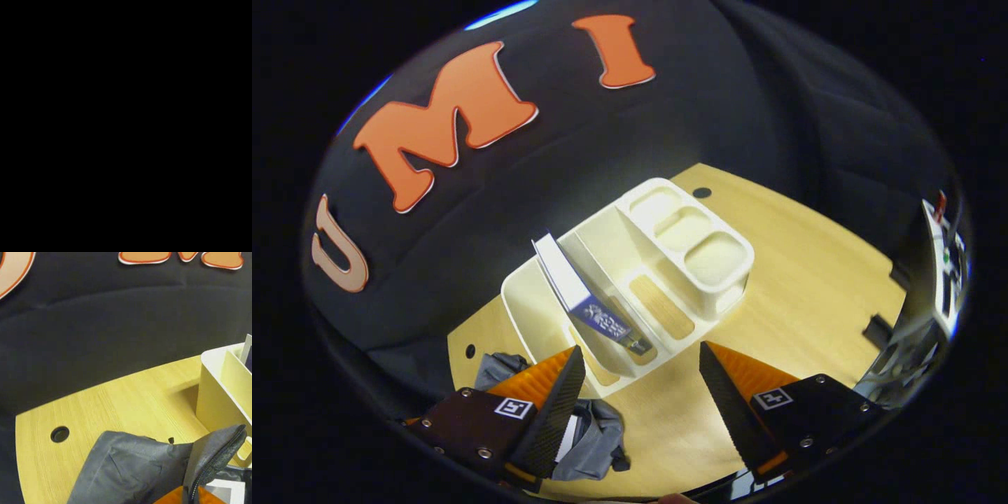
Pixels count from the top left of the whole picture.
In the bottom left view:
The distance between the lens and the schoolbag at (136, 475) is 34.1 cm.
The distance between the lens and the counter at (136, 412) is 52.3 cm.
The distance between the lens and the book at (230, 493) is 26.7 cm.
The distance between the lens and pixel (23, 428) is 52.8 cm.
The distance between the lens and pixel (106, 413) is 53.2 cm.
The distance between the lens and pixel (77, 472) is 39.5 cm.
